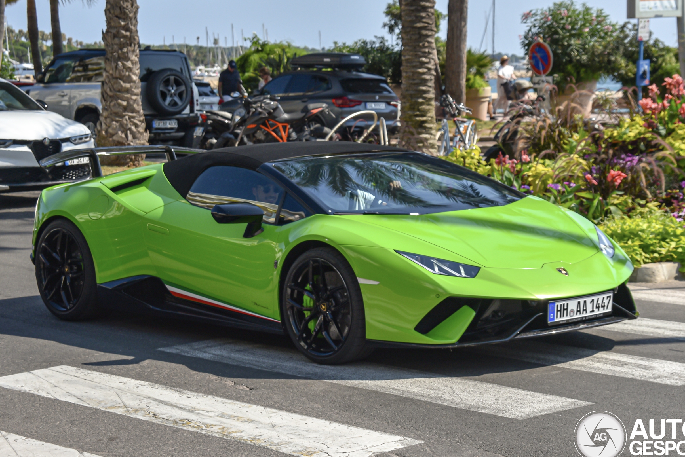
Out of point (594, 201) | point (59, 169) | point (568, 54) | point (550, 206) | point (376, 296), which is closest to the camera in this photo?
point (376, 296)

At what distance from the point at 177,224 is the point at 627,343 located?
9.88ft

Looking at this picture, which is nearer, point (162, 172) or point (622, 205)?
point (162, 172)

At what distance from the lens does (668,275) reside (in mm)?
7851

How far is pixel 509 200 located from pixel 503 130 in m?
5.34

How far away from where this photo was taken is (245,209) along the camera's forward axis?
5.31m

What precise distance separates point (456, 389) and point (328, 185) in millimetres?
1587

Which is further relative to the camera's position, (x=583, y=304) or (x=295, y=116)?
(x=295, y=116)

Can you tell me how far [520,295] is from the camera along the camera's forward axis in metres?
4.63

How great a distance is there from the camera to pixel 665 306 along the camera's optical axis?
6719mm

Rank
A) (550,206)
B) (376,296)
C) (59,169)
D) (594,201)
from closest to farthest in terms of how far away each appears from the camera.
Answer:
(376,296) < (550,206) < (594,201) < (59,169)

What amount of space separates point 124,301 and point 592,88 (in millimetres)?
23412

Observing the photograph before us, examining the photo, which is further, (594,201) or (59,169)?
(59,169)

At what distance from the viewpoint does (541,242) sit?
5168 mm

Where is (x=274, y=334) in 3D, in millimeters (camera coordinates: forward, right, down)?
(5838, -456, 709)

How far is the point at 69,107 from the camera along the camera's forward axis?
1767cm

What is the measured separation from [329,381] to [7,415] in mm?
1648

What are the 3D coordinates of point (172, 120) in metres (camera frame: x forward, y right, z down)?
(17.46, -3.39, -2.17)

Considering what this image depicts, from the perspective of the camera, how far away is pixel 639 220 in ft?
27.2

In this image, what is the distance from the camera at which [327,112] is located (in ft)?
50.7

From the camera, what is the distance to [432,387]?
4.64 meters

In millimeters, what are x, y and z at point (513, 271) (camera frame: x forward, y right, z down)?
(4762, 929, 234)

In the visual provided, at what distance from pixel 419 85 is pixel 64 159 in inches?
273
